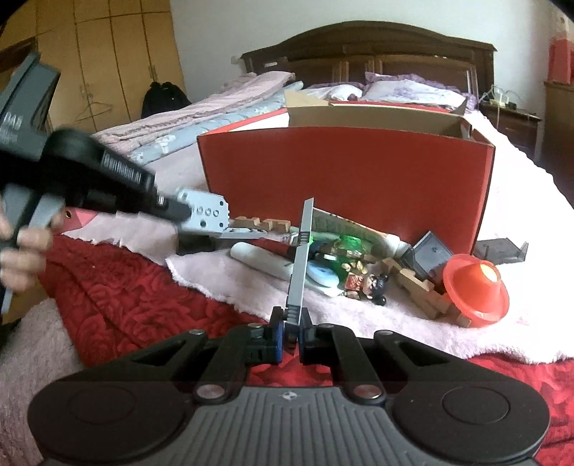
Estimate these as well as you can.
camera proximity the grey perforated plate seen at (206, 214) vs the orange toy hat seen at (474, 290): orange toy hat
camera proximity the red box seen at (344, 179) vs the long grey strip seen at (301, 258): long grey strip
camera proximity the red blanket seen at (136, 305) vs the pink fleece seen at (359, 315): pink fleece
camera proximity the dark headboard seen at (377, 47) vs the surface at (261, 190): surface at (261, 190)
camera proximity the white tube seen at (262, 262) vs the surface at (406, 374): surface at (406, 374)
